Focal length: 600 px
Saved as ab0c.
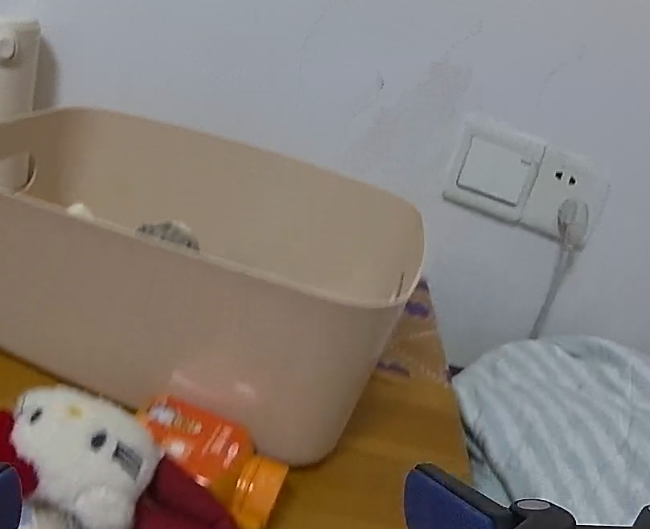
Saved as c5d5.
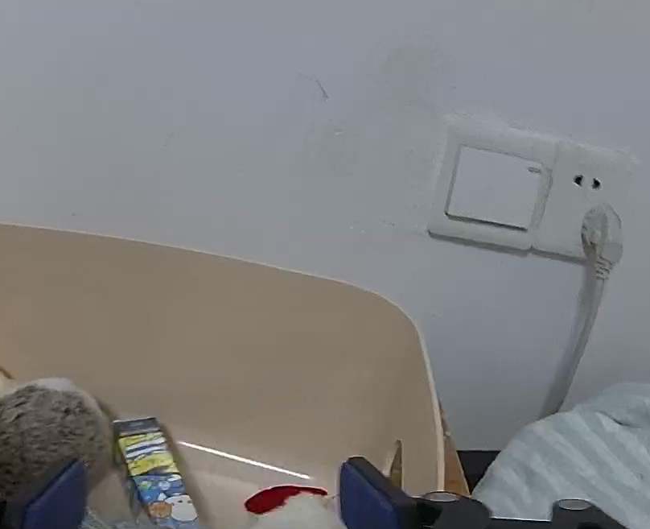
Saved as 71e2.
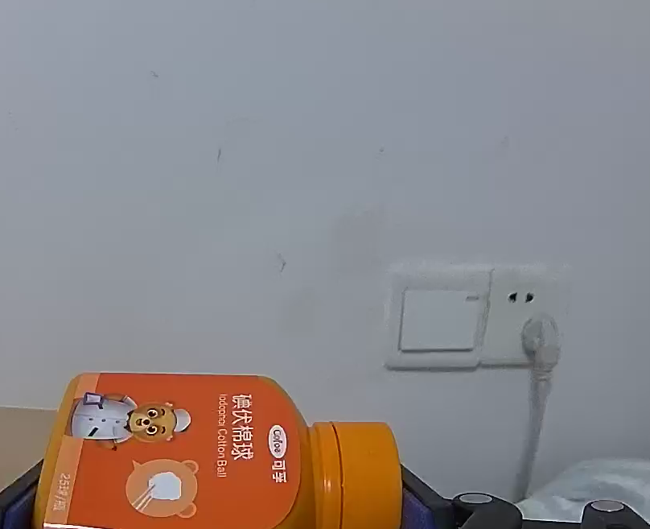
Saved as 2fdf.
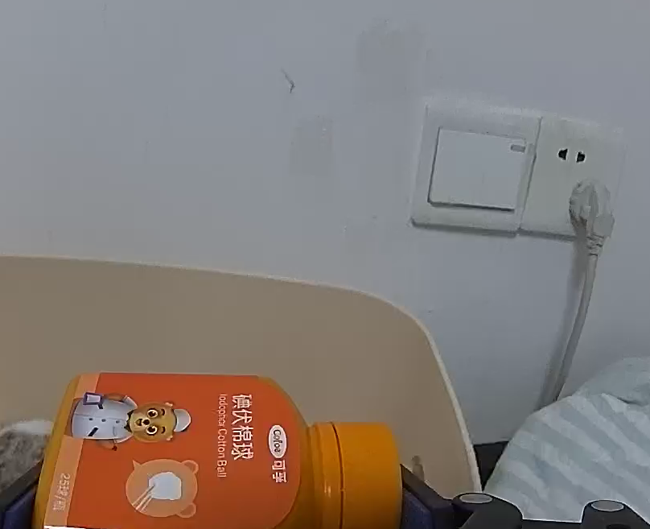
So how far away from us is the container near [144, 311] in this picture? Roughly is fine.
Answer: 26cm.
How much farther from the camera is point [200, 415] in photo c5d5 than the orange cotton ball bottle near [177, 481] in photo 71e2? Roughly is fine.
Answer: 21cm.
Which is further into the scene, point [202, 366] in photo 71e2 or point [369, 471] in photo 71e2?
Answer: Point [202, 366] in photo 71e2.
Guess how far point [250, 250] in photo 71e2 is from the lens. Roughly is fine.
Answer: 46cm.
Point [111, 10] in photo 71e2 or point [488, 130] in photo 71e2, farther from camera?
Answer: Point [488, 130] in photo 71e2.
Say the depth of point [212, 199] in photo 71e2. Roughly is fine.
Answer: 45cm.
